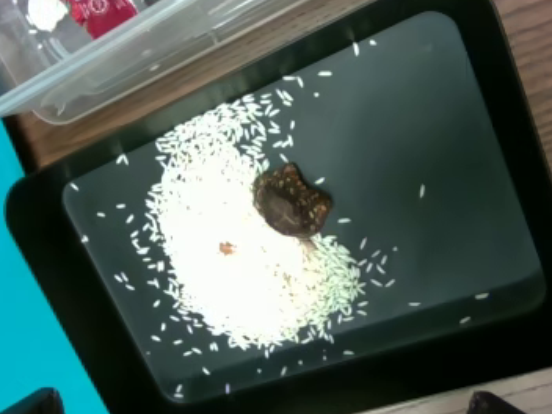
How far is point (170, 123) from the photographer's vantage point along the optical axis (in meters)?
0.279

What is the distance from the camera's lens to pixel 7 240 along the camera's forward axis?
0.335m

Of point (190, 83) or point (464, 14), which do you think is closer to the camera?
point (464, 14)

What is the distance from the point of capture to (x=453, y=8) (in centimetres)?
24.2

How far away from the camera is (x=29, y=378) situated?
1.184 ft

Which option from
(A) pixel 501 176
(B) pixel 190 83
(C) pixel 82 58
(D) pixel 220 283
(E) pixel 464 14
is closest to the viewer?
(C) pixel 82 58

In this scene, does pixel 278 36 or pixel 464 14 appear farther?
pixel 278 36

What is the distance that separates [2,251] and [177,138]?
0.155 meters

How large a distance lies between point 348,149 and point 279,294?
0.094 metres

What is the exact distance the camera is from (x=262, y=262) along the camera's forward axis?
298 millimetres

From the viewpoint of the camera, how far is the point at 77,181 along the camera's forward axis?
31.1 centimetres

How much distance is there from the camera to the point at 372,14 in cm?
24.5

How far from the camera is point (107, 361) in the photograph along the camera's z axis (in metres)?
0.312

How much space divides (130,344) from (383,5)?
0.252m

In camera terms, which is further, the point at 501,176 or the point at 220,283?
the point at 220,283

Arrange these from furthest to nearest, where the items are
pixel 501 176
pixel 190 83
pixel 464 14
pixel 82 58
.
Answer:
pixel 190 83, pixel 501 176, pixel 464 14, pixel 82 58

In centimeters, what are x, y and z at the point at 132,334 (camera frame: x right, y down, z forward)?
(-9.6, 8.5, 33.2)

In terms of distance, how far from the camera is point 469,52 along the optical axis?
0.250 metres

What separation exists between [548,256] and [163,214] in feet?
0.696

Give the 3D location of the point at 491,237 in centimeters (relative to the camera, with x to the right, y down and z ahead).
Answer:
(11.3, 1.6, 27.0)

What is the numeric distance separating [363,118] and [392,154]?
0.024 m

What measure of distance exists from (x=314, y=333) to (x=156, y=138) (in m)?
0.148

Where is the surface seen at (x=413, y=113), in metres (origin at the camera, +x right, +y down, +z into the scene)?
(0.069, -0.047, 0.263)
